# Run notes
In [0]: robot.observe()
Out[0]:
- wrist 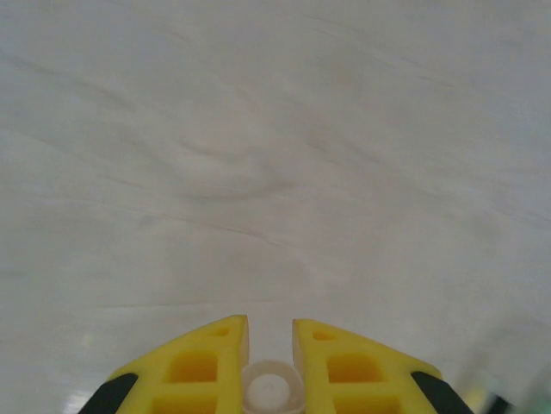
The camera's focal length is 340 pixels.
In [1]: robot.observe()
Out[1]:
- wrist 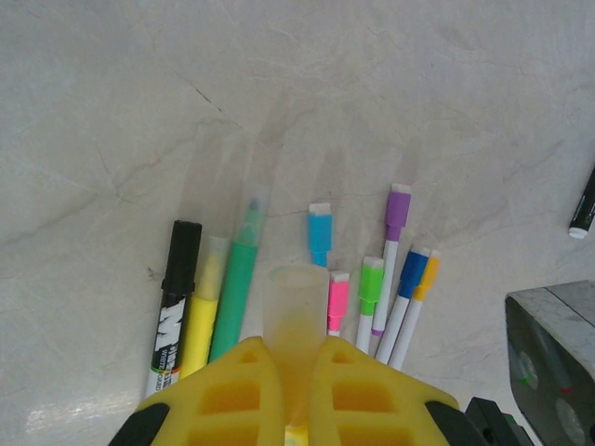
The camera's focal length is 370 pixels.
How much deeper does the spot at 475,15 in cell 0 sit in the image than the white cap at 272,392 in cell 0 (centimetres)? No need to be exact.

Around 13 centimetres, I think.

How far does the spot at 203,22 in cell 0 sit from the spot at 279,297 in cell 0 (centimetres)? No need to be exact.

Looks like 16 centimetres.

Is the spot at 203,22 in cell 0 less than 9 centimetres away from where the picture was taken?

Nope

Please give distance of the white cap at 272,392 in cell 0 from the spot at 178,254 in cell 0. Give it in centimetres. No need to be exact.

About 12 centimetres apart.

